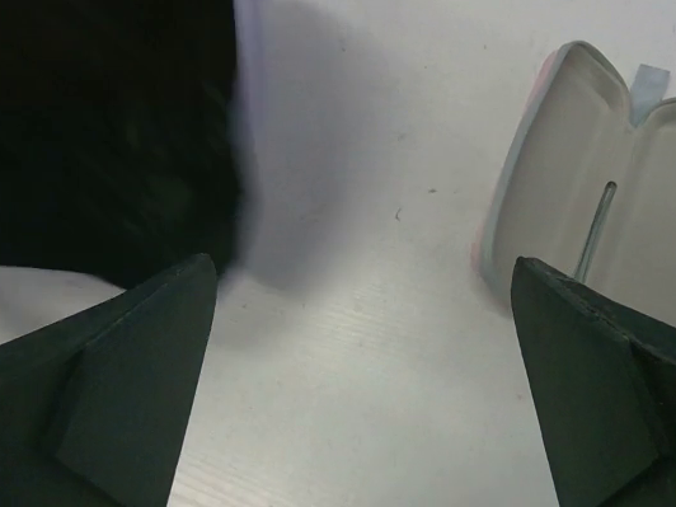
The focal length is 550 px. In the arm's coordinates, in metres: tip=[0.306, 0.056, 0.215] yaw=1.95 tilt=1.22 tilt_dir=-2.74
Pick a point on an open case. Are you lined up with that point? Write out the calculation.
Open case: pixel (627, 196)
Going straight down, the gripper lands at: (388, 345)
Offset right in the image: about 0.159 m
Offset up in the image: about 0.095 m
Image right, in the arm's axes = (cos(yaw), sin(yaw)) = (cos(1.95), sin(1.95)) = (-0.370, 0.929)
Image up, in the arm's axes = (-sin(yaw), cos(yaw)) = (-0.929, -0.370)
Move = offset right * image right + offset up * image up = 0.159 * (-0.370, 0.929) + 0.095 * (-0.929, -0.370) = (-0.147, 0.113) m
Target = tip + move = (0.306, 0.056) + (-0.147, 0.113) = (0.159, 0.169) m
Length of the move = sqrt((-0.147)^2 + 0.113^2) = 0.185 m
Lined up (within 0.02 m)? 0.185 >= 0.02, so no
